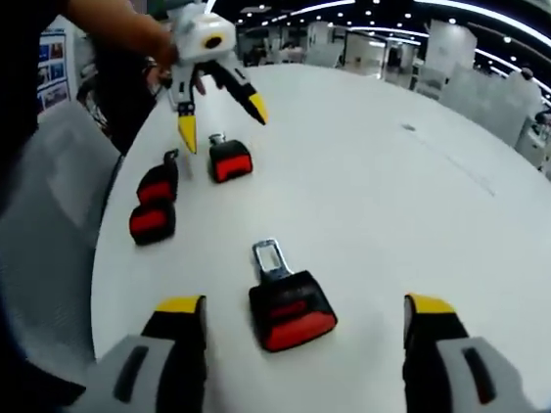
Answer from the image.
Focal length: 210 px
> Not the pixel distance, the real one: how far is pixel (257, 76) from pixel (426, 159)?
95.2 centimetres
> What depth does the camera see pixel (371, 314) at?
12.7 centimetres
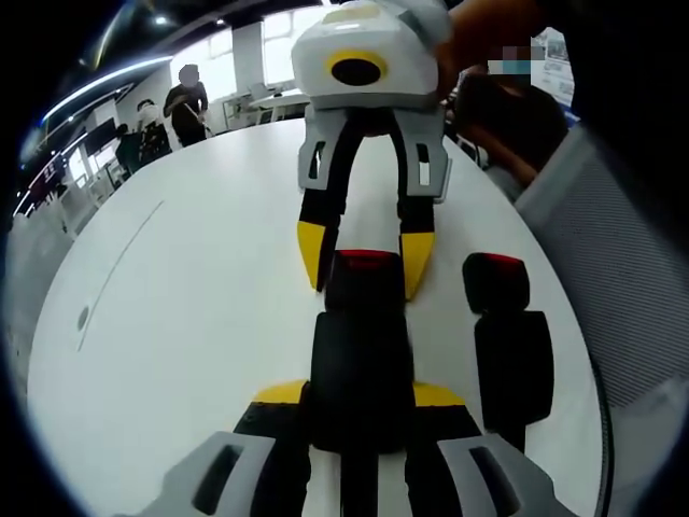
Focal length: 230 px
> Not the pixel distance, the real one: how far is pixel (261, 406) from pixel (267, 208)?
21.6 centimetres
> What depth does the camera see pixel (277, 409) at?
7.8 centimetres
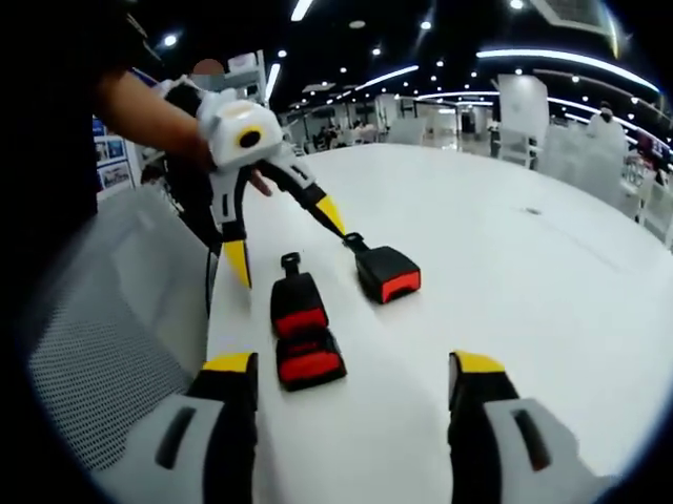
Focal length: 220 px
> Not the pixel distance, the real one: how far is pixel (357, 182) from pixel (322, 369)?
58.4 centimetres
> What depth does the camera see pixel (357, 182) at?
63.8 centimetres
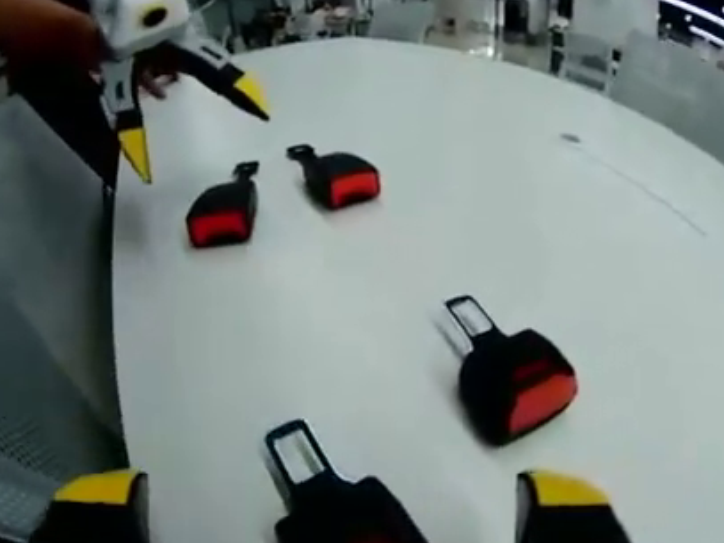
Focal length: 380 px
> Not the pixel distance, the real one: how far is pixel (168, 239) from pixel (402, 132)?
31.9 centimetres
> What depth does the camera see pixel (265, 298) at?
23.5 centimetres
